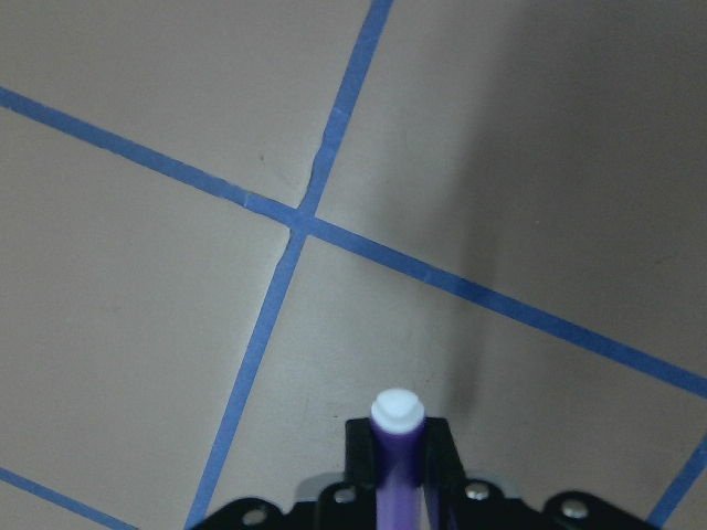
**Question:** how about the spot at pixel (396, 200), is it farther than 40 centimeters from the camera
Yes or no?
**Answer:** No

**Question:** how about the spot at pixel (352, 172), is it farther than 60 centimeters from the camera
Yes or no?
**Answer:** No

**Question:** how about the spot at pixel (672, 207), is it farther than 13 centimeters from the camera
Yes or no?
**Answer:** Yes

**Question:** how about the spot at pixel (446, 446), is it farther than 8 centimeters from the camera
Yes or no?
**Answer:** Yes

**Question:** how about the spot at pixel (641, 171), is it farther than 60 centimeters from the camera
Yes or no?
**Answer:** No

**Question:** how about the spot at pixel (320, 24), is it farther than 13 centimeters from the camera
Yes or no?
**Answer:** Yes

